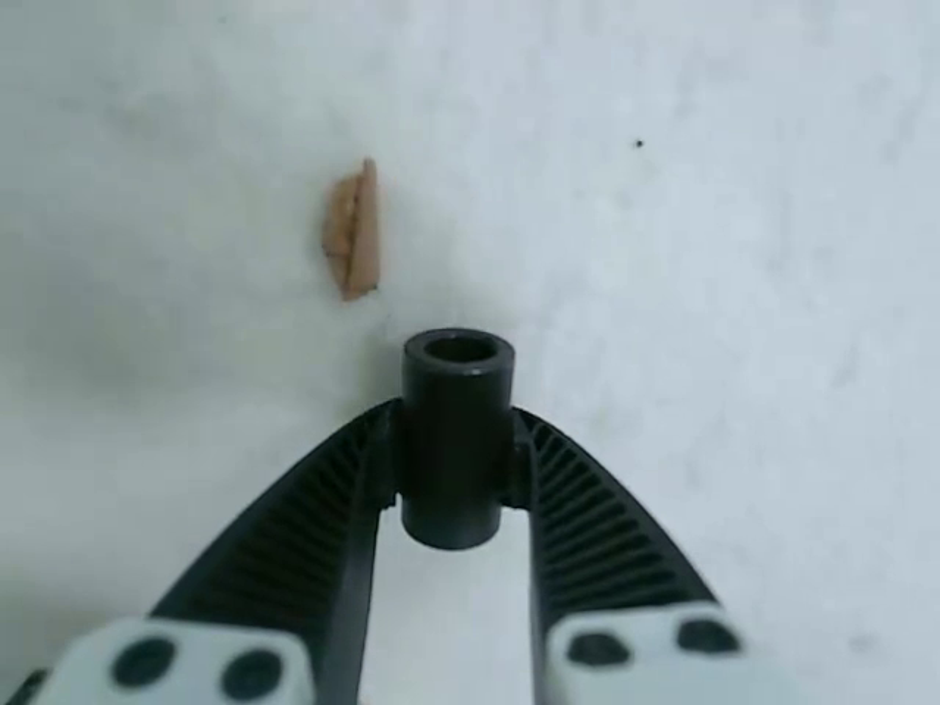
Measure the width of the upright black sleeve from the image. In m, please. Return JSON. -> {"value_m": 0.022}
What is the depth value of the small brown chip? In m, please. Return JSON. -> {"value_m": 0.107}
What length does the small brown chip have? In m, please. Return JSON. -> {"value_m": 0.020}
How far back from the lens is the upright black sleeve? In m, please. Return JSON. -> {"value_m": 0.109}
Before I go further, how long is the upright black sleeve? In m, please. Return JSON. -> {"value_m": 0.040}
